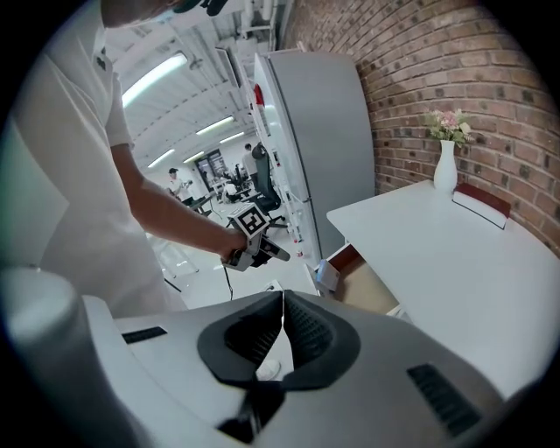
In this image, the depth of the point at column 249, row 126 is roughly 3.949 m.
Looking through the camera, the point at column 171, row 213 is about 0.232 m away.
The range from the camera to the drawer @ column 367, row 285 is 0.427 m.
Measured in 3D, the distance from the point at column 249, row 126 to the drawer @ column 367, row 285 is 5.291 m.
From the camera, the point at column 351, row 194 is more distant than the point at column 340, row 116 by 0.241 m.
